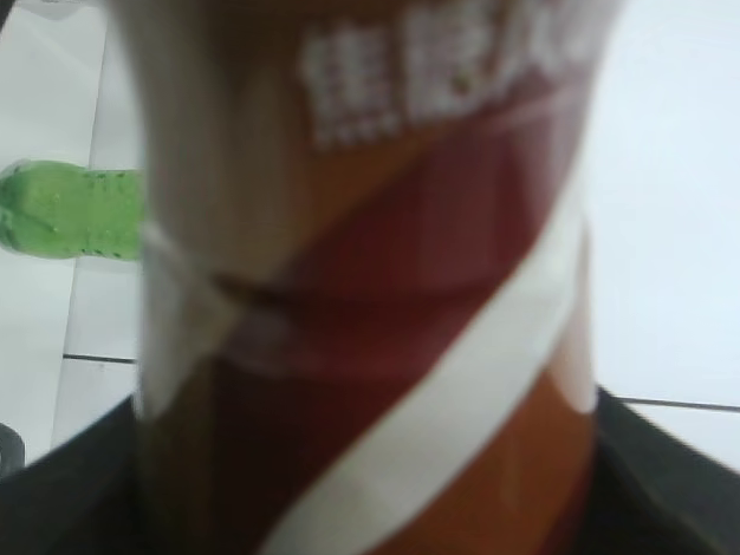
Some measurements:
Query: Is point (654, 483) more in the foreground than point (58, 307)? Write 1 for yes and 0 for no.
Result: 1
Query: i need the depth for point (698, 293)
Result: Depth: 451 mm.
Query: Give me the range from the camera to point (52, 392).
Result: It's about 412 mm away.
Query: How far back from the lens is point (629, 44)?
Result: It's roughly 449 mm from the lens.
